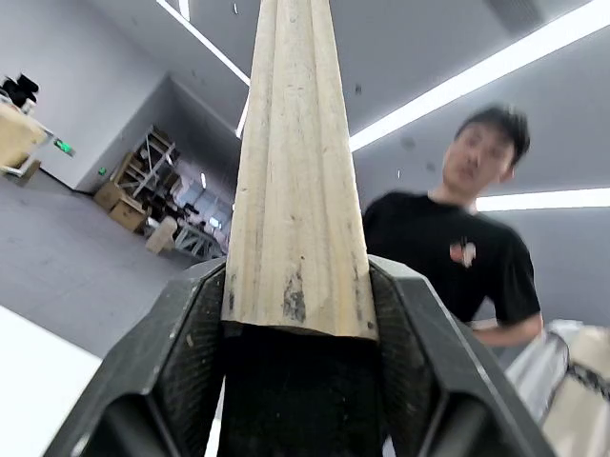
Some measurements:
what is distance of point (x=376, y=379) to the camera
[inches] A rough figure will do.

That's 3 inches.

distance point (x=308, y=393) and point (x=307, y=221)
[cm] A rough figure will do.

4 centimeters or so.

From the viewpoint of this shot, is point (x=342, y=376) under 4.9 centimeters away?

No.

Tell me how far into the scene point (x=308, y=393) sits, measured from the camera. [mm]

Looks like 71 millimeters.

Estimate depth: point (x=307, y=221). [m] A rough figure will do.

Looks like 0.08 meters.

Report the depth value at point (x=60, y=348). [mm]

Roughly 381 millimeters from the viewpoint.

